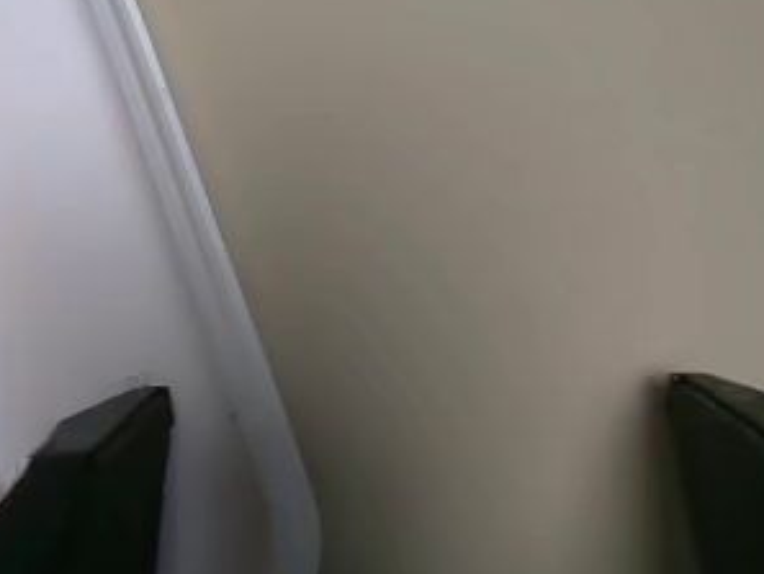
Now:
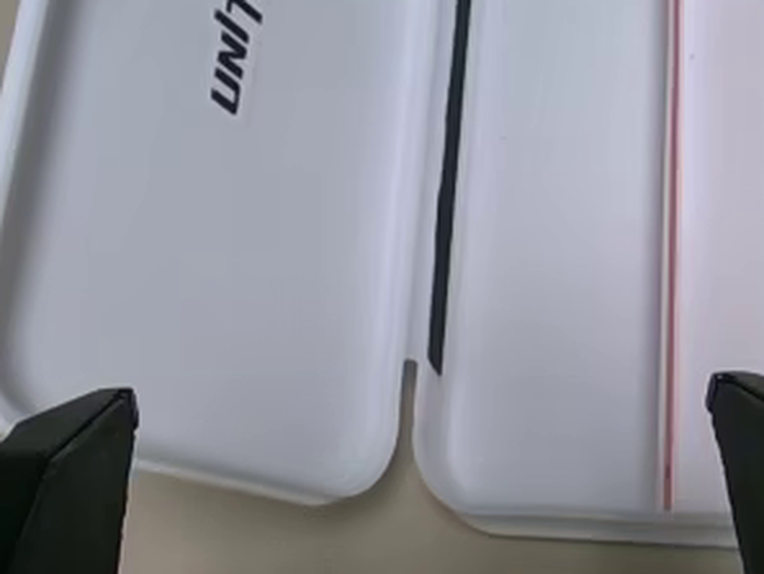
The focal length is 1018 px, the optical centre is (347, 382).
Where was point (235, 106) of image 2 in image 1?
out of view
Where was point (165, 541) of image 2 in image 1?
out of view
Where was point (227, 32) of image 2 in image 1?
out of view
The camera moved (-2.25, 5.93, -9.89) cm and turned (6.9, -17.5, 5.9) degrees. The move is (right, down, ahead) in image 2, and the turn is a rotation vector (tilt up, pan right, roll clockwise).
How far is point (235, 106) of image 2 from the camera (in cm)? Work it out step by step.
In image 1: out of view, so can't triangulate
Depth ≈ 19.9 cm
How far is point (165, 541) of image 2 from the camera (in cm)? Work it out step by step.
In image 1: out of view, so can't triangulate
Depth ≈ 23.0 cm
